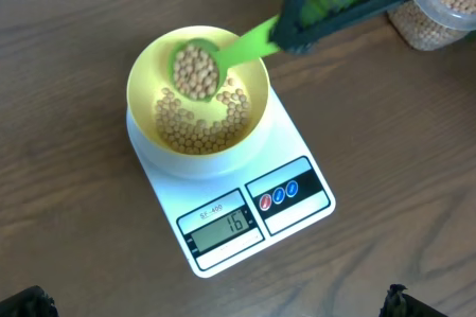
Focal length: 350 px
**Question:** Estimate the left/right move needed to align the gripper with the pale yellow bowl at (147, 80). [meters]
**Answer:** Left: 0.065 m

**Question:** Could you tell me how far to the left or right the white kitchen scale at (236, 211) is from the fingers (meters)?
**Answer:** Right: 0.016 m

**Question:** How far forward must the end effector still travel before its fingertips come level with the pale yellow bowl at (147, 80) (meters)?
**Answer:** 0.251 m

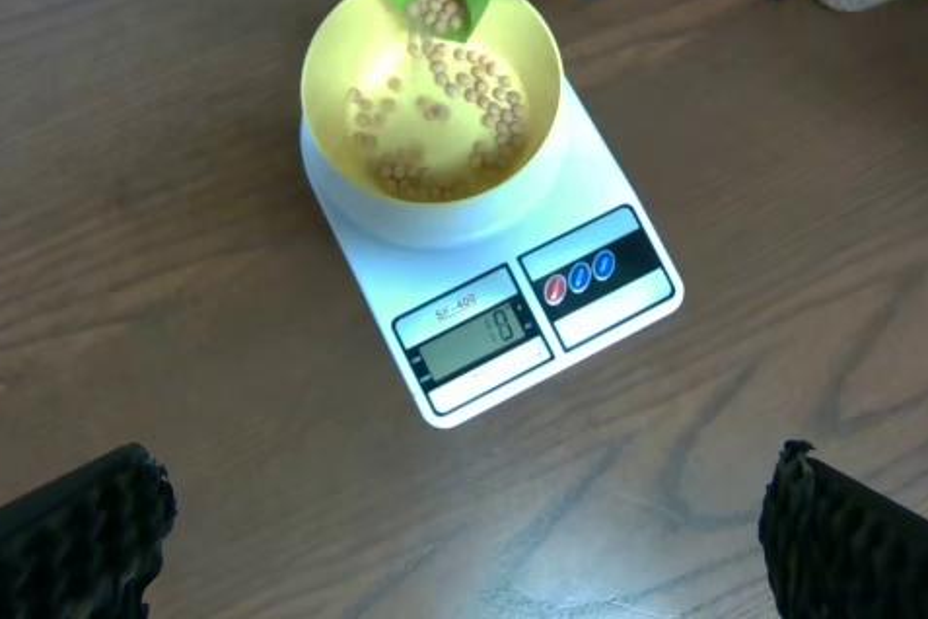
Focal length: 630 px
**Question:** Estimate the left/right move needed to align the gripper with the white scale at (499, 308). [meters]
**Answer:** Right: 0.014 m

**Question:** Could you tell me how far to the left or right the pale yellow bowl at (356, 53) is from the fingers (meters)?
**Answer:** Left: 0.057 m

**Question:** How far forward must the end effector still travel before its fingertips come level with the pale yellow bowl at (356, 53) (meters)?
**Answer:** 0.259 m

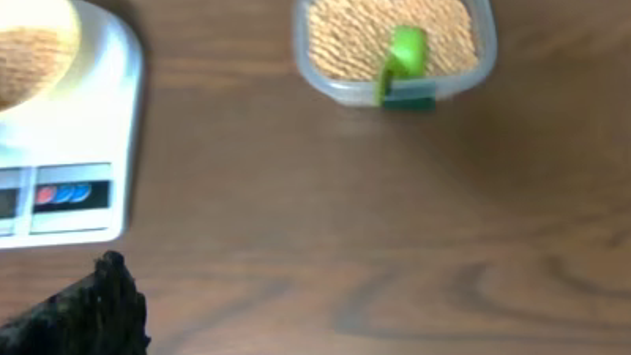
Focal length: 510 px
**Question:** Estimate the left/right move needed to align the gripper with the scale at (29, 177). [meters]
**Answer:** Left: 0.290 m

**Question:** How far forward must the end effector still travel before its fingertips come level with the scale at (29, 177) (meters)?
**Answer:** 0.280 m

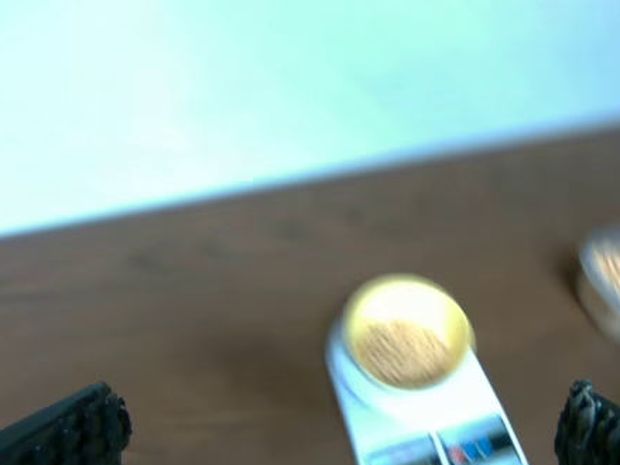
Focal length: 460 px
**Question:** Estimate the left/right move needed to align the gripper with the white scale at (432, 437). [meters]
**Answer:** Right: 0.082 m

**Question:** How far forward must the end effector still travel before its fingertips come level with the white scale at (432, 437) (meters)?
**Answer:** 0.246 m

